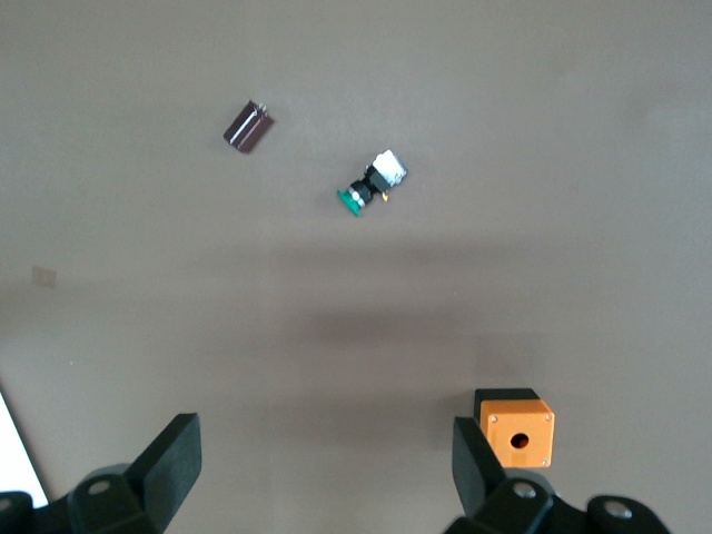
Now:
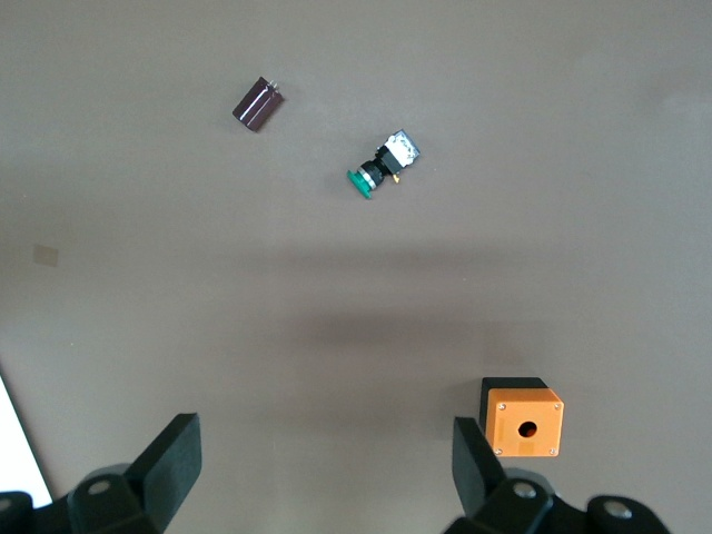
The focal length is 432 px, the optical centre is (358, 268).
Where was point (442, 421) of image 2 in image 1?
[438, 431]
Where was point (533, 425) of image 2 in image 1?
[525, 436]
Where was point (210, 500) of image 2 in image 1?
[210, 513]
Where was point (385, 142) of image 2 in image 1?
[373, 162]
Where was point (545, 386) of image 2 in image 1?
[537, 397]
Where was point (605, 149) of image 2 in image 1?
[591, 164]
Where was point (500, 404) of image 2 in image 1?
[491, 416]
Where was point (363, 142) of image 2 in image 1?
[352, 162]
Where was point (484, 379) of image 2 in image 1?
[477, 391]
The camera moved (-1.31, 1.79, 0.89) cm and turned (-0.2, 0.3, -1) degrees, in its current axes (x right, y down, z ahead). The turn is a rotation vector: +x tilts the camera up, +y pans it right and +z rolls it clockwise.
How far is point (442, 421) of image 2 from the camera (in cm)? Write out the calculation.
In image 1: (438, 431)
Lens distortion: small
Corrected for the turn = (438, 431) rotated by (0.2, -0.3, 1) degrees = (433, 430)
Disparity in x = 433 - 442 = -9 px, too small to triangulate
Depth by eye ≈ 56.1 cm
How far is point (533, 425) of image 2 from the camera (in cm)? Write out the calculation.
In image 1: (525, 436)
Lens distortion: small
Corrected for the turn = (525, 436) rotated by (0.2, -0.3, 1) degrees = (519, 437)
Disparity in x = 519 - 533 = -14 px
Pixels from centre = 519 - 358 = 161 px
Depth = (focal length × move right - pixels from centre × move ahead) / disparity = (432 × (-1.31) - 161 × 0.89) / (-14) = (-565.92 - 143.29) / (-14) = -709.21 / (-14) = 50.7 cm
